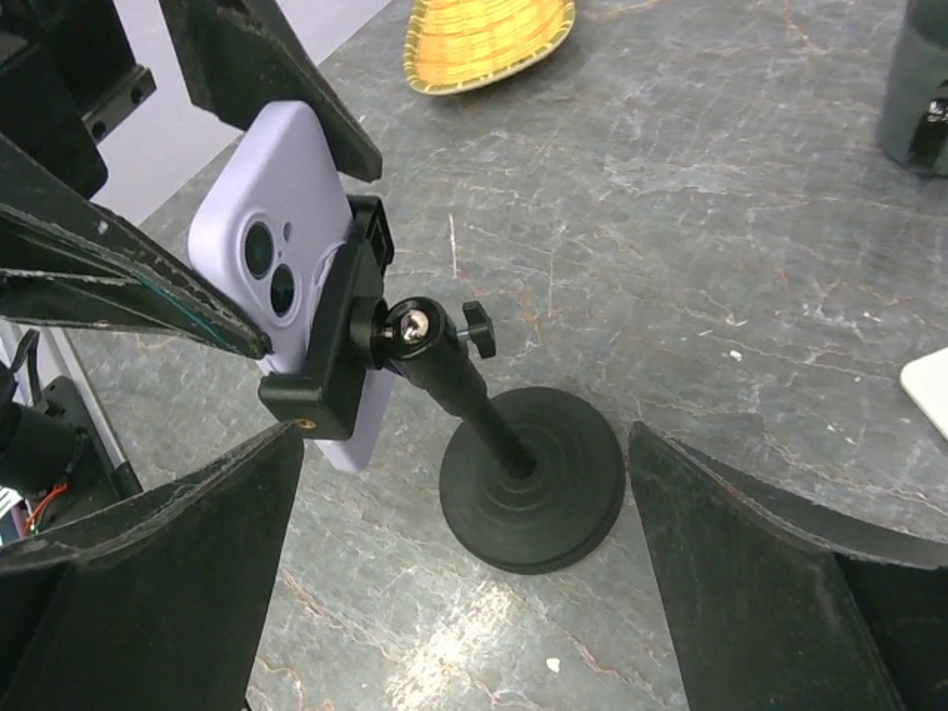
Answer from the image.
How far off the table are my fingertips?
The tips are 7.9 inches up.

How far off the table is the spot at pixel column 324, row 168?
It's 8.7 inches up.

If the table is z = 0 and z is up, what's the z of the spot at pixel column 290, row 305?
Its height is 8.4 inches.

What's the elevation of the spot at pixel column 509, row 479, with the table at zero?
Its height is 0.6 inches.

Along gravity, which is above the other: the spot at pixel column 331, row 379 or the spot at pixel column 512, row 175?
The spot at pixel column 331, row 379 is higher.

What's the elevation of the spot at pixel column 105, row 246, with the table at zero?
It's 10.3 inches up.

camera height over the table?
It's 13.1 inches up.

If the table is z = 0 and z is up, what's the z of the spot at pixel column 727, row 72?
Its height is 0.0 inches.

